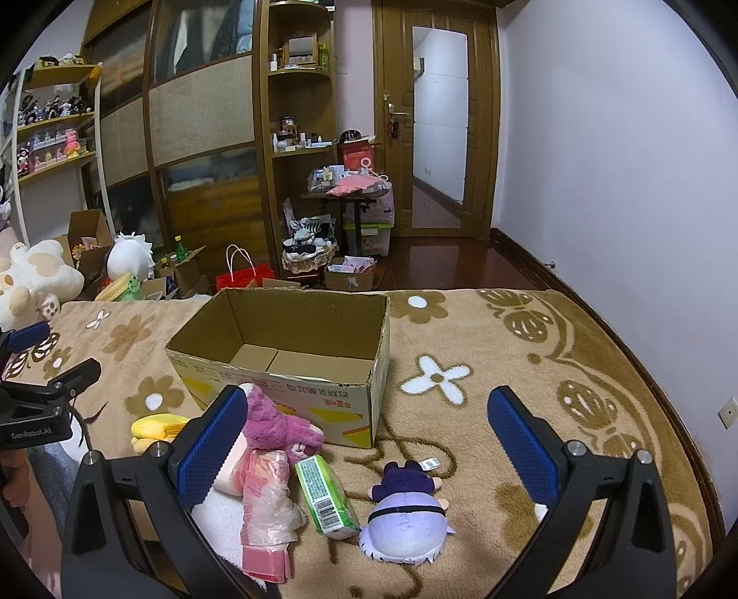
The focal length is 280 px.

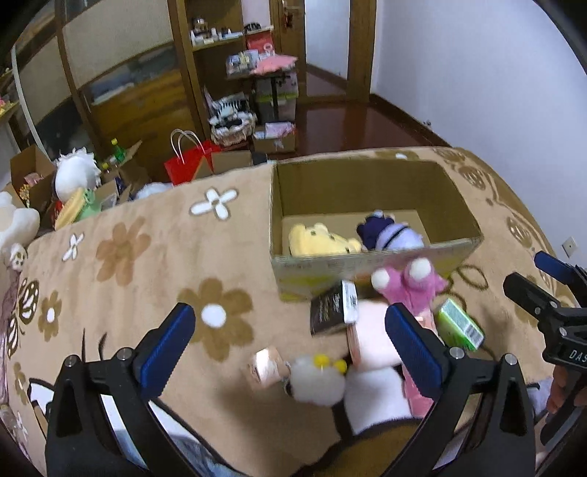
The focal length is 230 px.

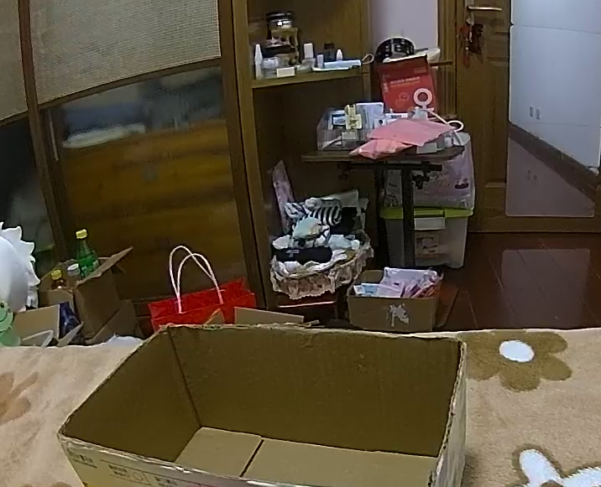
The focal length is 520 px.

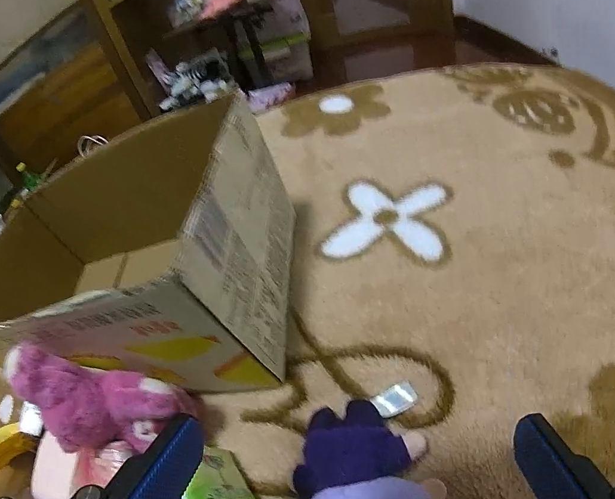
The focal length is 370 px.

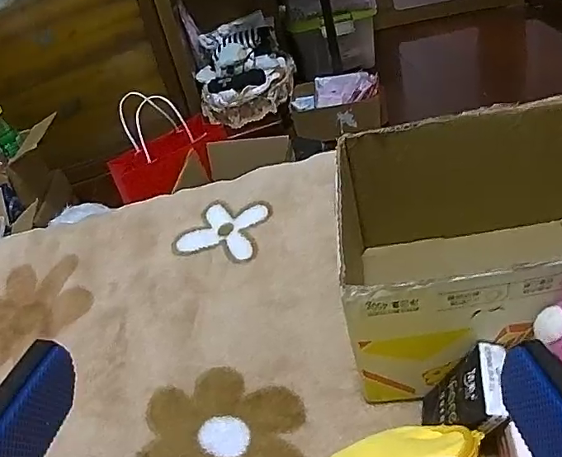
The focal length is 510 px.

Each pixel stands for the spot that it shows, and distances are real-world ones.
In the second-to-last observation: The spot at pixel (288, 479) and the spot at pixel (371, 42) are 81.9 inches apart.
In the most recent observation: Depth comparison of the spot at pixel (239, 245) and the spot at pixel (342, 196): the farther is the spot at pixel (239, 245).
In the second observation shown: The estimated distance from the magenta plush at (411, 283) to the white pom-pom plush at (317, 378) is 4.9 inches.
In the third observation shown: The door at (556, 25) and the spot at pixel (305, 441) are 76.5 inches apart.
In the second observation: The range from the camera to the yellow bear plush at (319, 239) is 10.7 inches.
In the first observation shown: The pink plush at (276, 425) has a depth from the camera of 9.0 inches.
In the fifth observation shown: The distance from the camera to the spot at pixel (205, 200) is 20.5 inches.
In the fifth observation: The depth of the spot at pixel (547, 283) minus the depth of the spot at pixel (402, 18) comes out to -69.3 inches.
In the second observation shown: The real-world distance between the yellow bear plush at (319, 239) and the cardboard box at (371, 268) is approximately 3.1 inches.
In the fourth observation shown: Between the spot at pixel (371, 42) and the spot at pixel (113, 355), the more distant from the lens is the spot at pixel (371, 42).
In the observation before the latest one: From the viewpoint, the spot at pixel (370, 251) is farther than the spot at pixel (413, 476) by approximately 3.6 inches.
